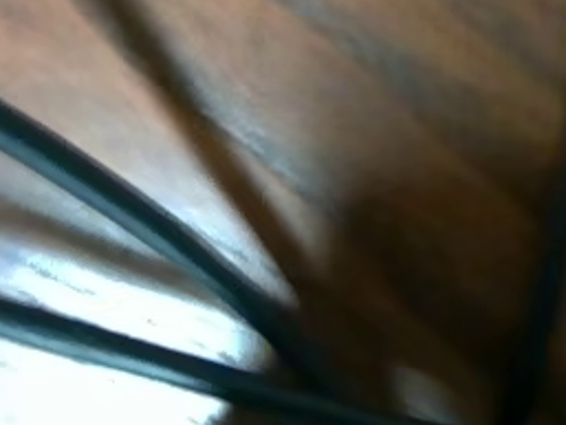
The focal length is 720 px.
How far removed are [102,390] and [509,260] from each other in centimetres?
6.0

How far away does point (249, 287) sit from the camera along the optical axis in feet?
0.322

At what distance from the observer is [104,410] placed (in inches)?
4.12

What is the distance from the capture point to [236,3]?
0.093 m

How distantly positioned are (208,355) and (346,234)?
26mm

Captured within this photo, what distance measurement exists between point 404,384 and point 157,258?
0.123ft

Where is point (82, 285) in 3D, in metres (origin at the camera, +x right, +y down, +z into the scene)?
(-0.027, 0.010, 0.102)

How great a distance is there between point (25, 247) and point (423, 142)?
55mm

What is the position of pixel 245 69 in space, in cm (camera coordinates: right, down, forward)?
(-0.4, -1.8, 9.4)

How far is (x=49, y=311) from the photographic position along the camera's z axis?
0.104 metres

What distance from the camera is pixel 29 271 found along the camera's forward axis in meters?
0.103

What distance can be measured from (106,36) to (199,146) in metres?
0.018

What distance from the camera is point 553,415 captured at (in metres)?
0.093

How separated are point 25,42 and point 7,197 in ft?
0.066

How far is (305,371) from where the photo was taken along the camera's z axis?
3.87 inches

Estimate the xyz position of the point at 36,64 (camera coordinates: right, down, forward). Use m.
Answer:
(-0.031, -0.018, 0.099)

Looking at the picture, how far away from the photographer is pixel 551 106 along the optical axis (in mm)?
88

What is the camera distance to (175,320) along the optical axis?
101mm
